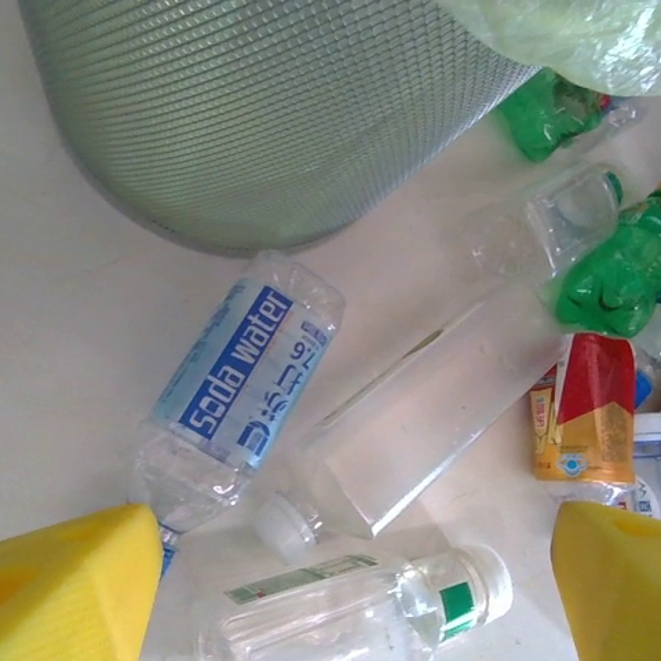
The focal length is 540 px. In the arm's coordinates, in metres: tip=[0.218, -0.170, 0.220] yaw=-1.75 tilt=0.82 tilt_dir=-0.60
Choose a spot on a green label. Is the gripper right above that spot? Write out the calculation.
Green label: at (280, 584)
Spot straight below the gripper: (209, 506)
Gap right in the image ~ 0.038 m
Gap up in the image ~ -0.036 m
Image right, in the arm's axes = (cos(yaw), sin(yaw)) = (cos(-1.75), sin(-1.75)) = (-0.178, -0.984)
Image up, in the arm's axes = (-sin(yaw), cos(yaw)) = (0.984, -0.178)
Move = gap right * image right + gap up * image up = 0.038 * (-0.178, -0.984) + (-0.036) * (0.984, -0.178) = (-0.042, -0.031) m
New position = tip + move = (0.218, -0.170) + (-0.042, -0.031) = (0.176, -0.201) m
Distance to move = sqrt((-0.042)**2 + (-0.031)**2) = 0.052 m
Lined up (within 0.02 m)? 0.052 >= 0.02, so no
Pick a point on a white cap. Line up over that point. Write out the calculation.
White cap: at (282, 529)
Spot straight below the gripper: (209, 506)
Gap right in the image ~ 0.036 m
Gap up in the image ~ -0.011 m
Image right, in the arm's axes = (cos(yaw), sin(yaw)) = (cos(-1.75), sin(-1.75)) = (-0.178, -0.984)
Image up, in the arm's axes = (-sin(yaw), cos(yaw)) = (0.984, -0.178)
Move = gap right * image right + gap up * image up = 0.036 * (-0.178, -0.984) + (-0.011) * (0.984, -0.178) = (-0.017, -0.033) m
New position = tip + move = (0.218, -0.170) + (-0.017, -0.033) = (0.201, -0.203) m
Distance to move = sqrt((-0.017)**2 + (-0.033)**2) = 0.037 m
Lined up to begin with (within 0.02 m)? 0.037 >= 0.02, so no
